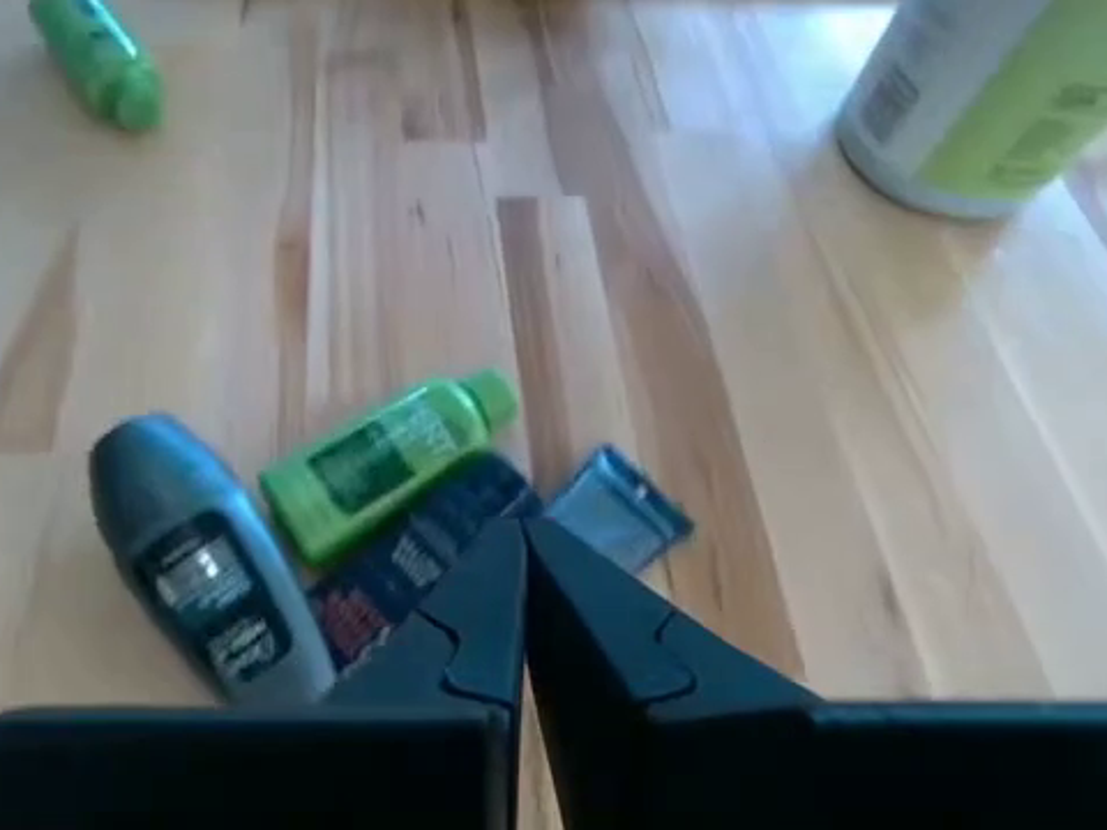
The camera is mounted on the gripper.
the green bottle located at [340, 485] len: 3.8 inches.
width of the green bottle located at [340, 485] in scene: 1.3 inches.
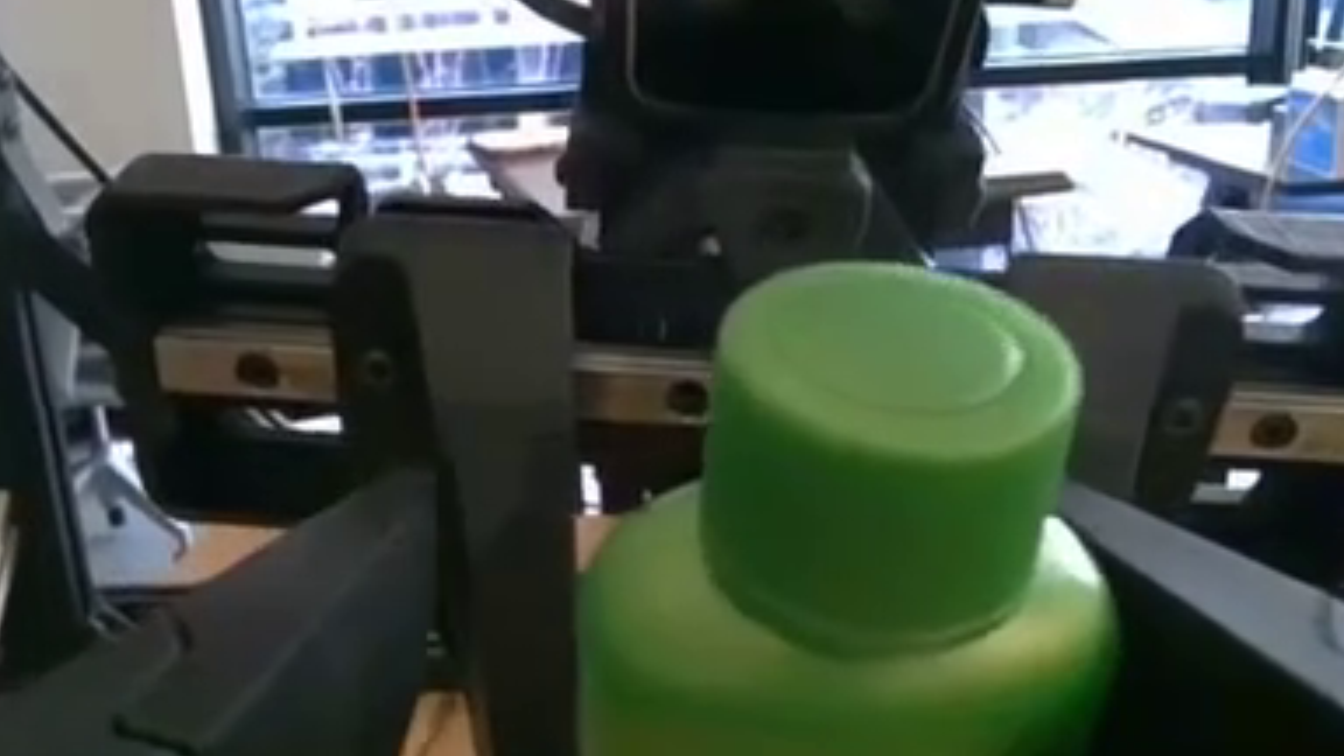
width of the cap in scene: 0.8 inches.
